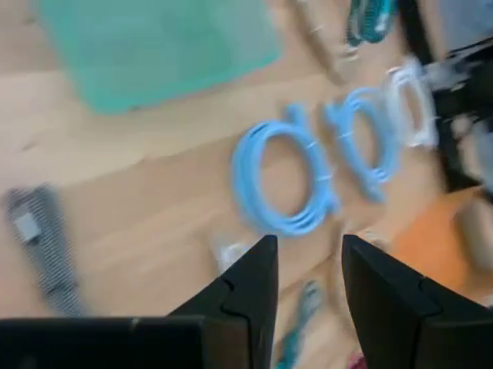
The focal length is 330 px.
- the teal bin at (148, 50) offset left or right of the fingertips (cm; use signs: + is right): -14
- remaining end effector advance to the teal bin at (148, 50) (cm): 25
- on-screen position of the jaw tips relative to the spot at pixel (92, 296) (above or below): above
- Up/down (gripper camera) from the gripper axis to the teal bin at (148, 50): up
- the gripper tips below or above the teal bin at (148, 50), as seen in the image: below
